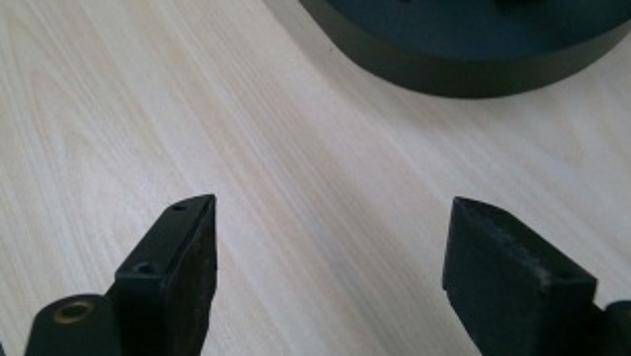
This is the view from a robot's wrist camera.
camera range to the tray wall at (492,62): 158 millimeters
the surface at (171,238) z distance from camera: 80 millimeters
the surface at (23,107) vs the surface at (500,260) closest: the surface at (500,260)
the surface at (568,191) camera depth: 172 millimeters
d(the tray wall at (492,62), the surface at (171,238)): 128 millimeters
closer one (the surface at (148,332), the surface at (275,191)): the surface at (148,332)
